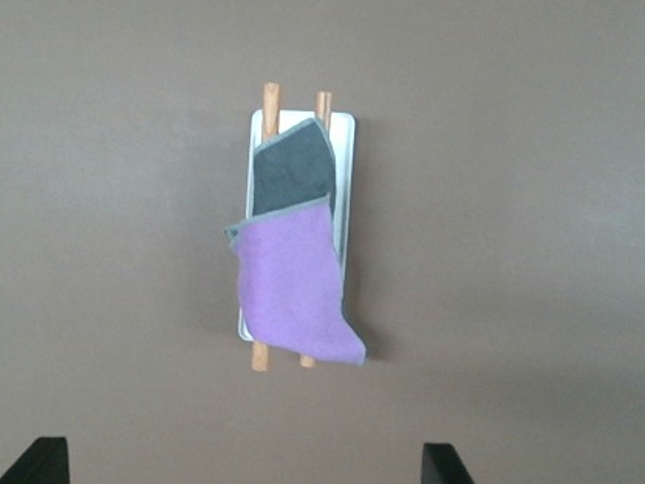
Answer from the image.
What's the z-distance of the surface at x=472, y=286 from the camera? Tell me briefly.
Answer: 0.620 m from the camera.
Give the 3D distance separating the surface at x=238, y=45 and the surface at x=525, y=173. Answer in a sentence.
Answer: My estimate is 0.323 m.
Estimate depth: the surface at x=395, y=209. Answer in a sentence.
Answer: The camera is 0.623 m from the surface at x=395, y=209.
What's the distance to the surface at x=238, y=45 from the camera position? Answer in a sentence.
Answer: The depth is 0.629 m.
